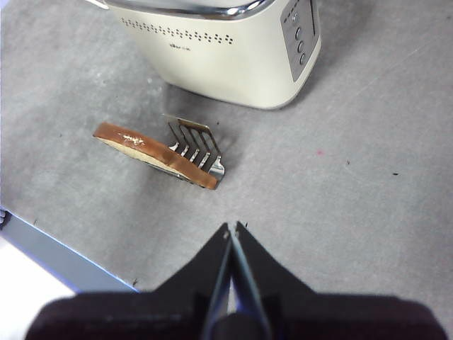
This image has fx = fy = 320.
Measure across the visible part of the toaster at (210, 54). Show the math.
Real span: about 24.3 cm
Edges: (145, 54), (318, 54)
Apparent span = 318 - 145 = 173 px
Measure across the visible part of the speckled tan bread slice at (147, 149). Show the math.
Real span: about 16.1 cm
Edges: (97, 128), (216, 180)
Apparent span = sqrt((216 - 97)^2 + (180 - 128)^2) = 130 px
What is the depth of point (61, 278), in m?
0.45
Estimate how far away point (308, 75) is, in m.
0.44
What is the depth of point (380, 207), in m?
0.36
